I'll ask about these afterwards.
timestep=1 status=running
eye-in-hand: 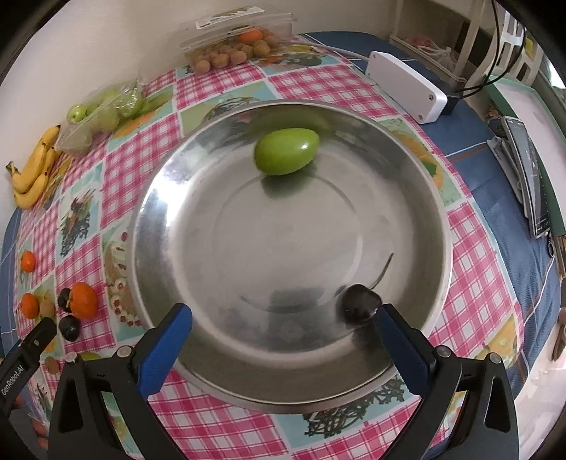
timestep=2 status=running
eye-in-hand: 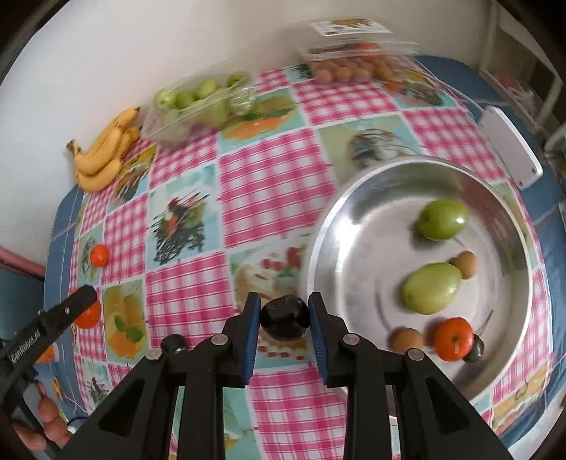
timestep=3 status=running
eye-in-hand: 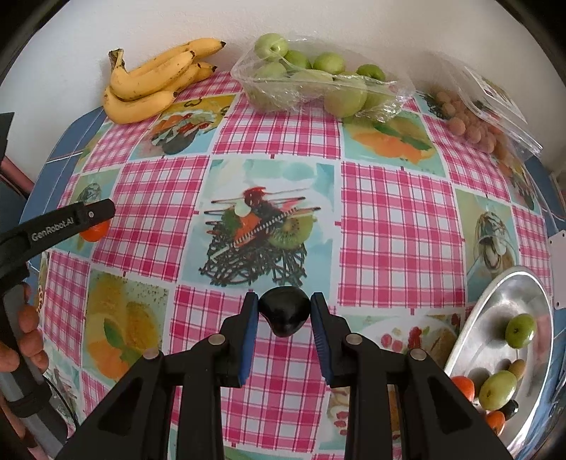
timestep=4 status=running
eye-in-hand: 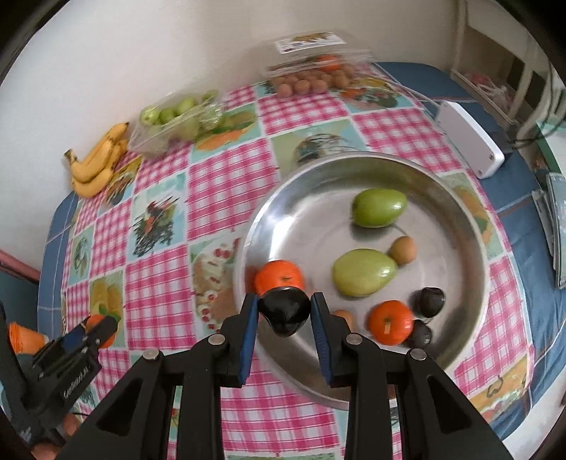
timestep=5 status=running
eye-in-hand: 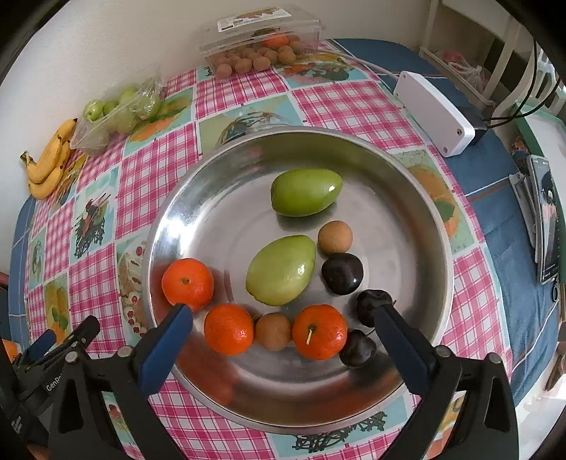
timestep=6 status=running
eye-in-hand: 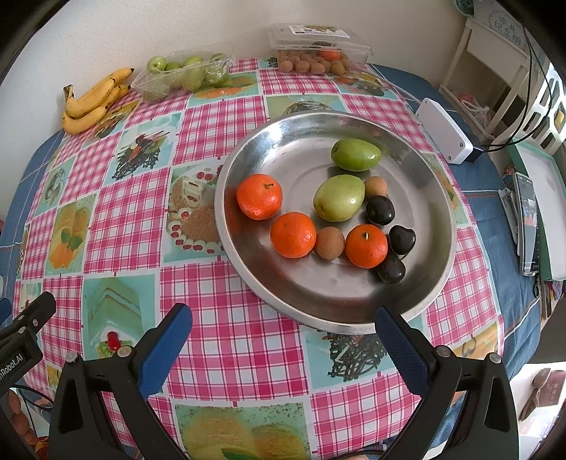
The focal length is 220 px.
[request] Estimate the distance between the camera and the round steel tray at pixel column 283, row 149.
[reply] 219 mm.
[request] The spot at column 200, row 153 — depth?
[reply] 228 mm.
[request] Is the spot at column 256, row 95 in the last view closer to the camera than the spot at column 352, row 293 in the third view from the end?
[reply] No.
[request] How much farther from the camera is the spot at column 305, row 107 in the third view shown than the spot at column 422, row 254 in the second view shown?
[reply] 25 mm.
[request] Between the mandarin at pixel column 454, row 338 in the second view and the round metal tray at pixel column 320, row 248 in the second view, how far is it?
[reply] 130 mm.
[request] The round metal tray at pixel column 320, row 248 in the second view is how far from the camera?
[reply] 159 mm.
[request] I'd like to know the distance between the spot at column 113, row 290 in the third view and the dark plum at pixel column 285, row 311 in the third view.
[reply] 165 mm.
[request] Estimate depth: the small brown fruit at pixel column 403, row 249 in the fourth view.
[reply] 163 mm.
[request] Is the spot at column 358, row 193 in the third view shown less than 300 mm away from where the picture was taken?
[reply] Yes.
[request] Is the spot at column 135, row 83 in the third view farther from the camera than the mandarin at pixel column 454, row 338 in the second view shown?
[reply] Yes.
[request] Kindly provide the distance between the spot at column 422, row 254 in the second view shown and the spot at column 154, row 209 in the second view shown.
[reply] 316 mm.
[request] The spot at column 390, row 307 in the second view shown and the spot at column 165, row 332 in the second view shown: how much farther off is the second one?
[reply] 42 mm.
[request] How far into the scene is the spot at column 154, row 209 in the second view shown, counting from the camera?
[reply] 255 mm.
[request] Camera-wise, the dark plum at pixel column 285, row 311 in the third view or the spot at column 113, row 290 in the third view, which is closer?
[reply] The dark plum at pixel column 285, row 311 in the third view.
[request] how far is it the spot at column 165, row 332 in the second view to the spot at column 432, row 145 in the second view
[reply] 371 mm.
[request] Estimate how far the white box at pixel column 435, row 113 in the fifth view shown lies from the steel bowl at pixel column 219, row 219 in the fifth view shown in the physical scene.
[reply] 250 mm.
